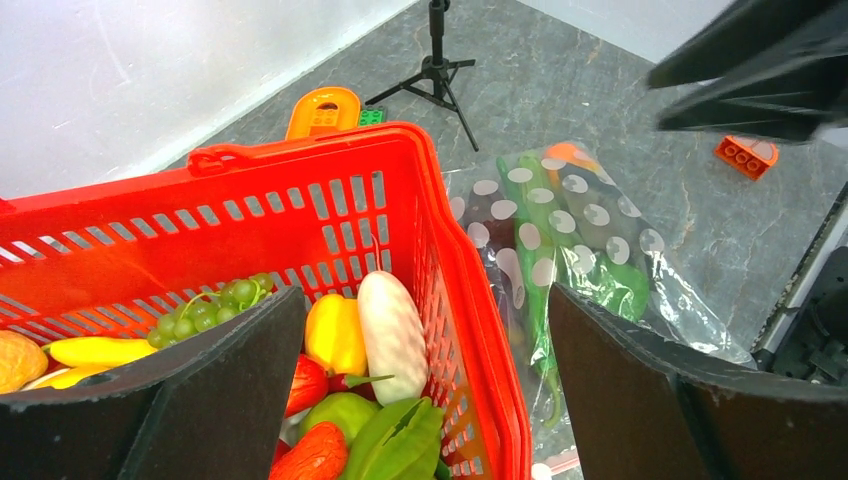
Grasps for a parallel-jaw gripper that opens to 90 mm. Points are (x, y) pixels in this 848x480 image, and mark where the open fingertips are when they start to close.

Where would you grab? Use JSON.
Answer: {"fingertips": [[710, 349], [754, 353]]}

